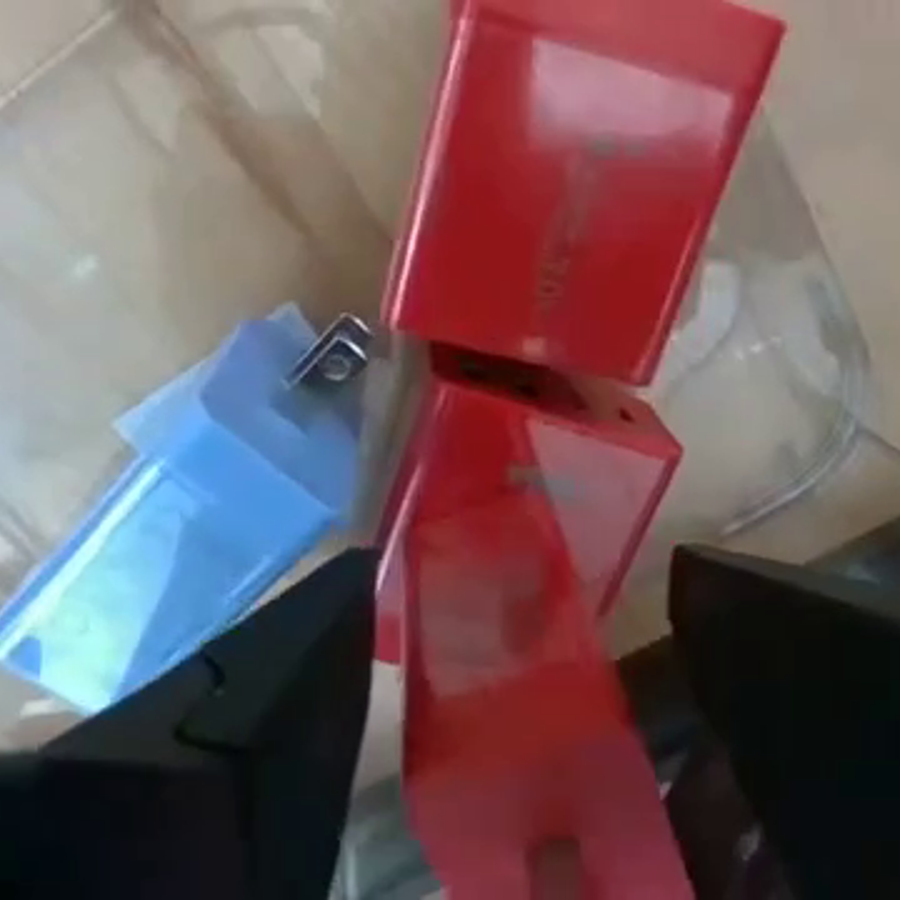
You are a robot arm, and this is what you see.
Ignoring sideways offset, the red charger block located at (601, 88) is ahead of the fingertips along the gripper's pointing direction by 1.0 inches.
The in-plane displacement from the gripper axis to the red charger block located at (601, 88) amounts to 0.4 inches right and 2.5 inches up.
